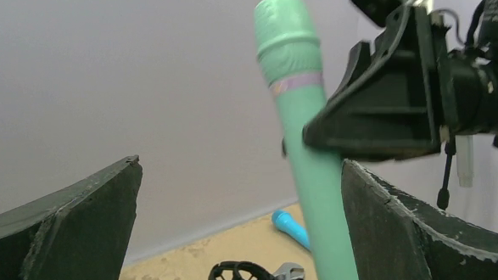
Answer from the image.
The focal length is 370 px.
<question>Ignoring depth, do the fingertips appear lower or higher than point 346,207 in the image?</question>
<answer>Higher.</answer>
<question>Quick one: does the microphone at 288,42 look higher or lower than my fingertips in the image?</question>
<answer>Higher.</answer>
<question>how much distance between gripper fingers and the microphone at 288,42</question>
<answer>11.5 cm.</answer>
